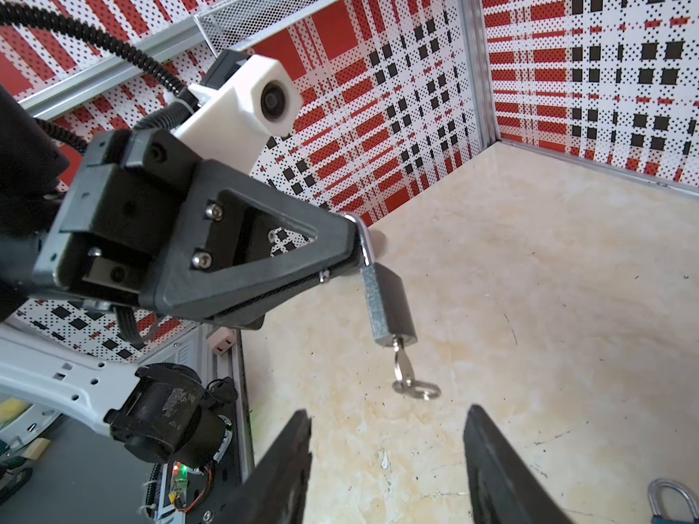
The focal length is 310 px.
camera range to the point at (533, 247) ... 45.8 cm
farther one between the point at (492, 33) and the point at (512, 284) ... The point at (492, 33)
the point at (570, 28) range from camera ... 46.9 cm
lens-to-point at (600, 203) distance ... 45.4 cm
the point at (601, 83) observed depth ... 47.2 cm
direct distance the point at (512, 284)–the point at (492, 33) ... 52.1 cm
the point at (307, 367) camera distance ... 50.0 cm
